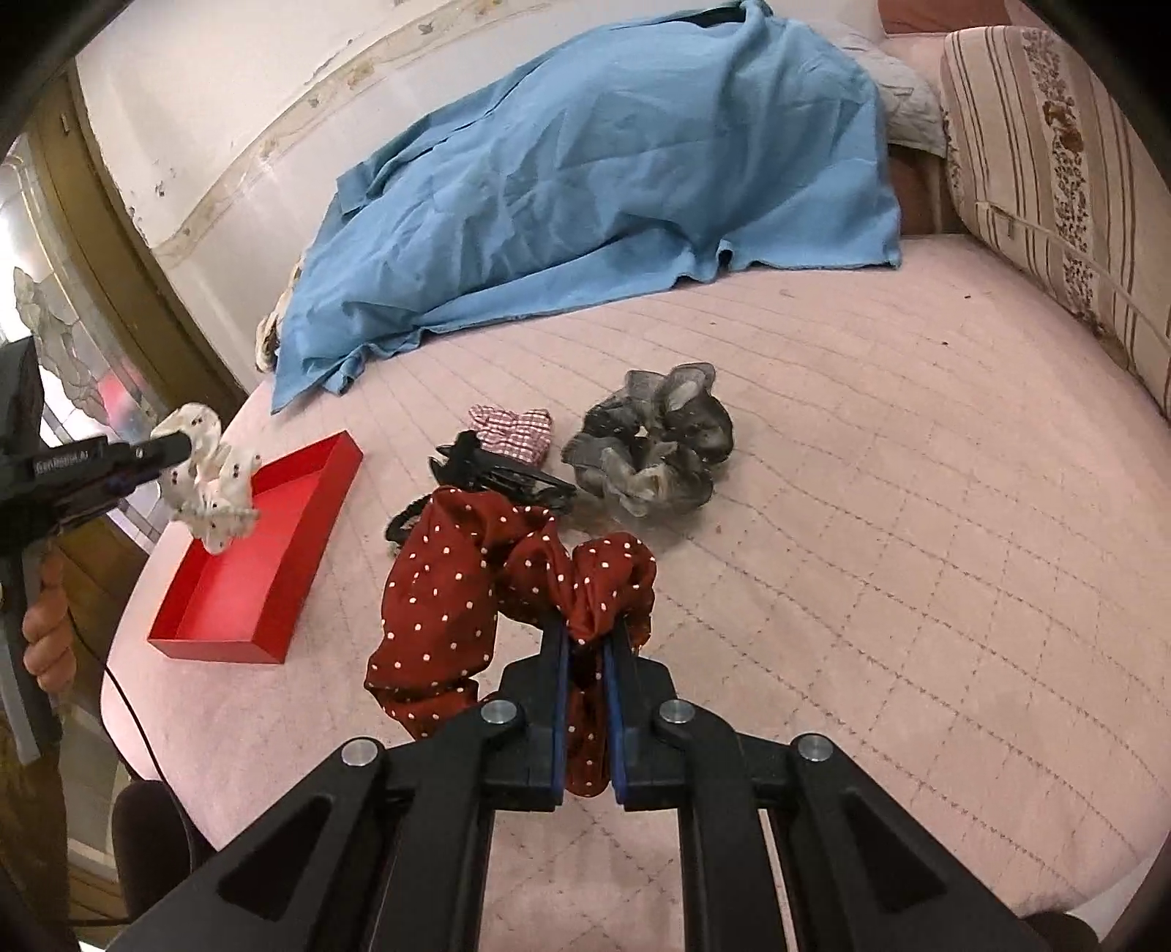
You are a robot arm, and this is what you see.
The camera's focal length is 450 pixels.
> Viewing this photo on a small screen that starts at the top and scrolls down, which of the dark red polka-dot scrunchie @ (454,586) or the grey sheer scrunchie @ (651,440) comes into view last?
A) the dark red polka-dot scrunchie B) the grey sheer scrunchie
A
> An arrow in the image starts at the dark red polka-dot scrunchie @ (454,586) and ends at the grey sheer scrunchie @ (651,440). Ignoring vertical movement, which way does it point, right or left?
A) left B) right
B
